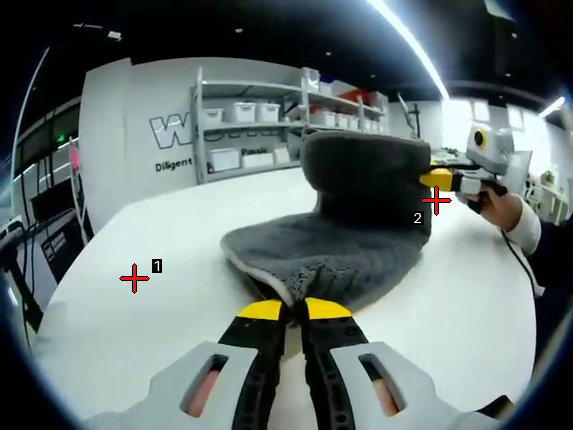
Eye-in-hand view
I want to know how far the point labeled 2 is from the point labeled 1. 65.2 cm.
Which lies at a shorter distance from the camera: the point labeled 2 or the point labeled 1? The point labeled 1.
